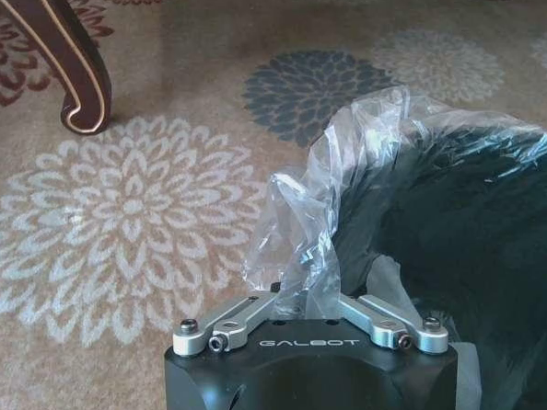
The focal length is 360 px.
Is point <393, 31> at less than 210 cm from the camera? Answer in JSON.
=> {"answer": true}
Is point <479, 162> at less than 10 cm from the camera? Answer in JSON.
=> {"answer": false}
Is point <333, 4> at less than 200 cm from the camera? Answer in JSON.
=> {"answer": true}
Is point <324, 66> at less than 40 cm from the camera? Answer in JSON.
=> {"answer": false}
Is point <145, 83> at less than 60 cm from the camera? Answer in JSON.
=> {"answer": false}
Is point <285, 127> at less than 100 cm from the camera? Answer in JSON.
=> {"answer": true}
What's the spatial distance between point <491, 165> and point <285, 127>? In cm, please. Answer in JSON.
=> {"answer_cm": 55.4}
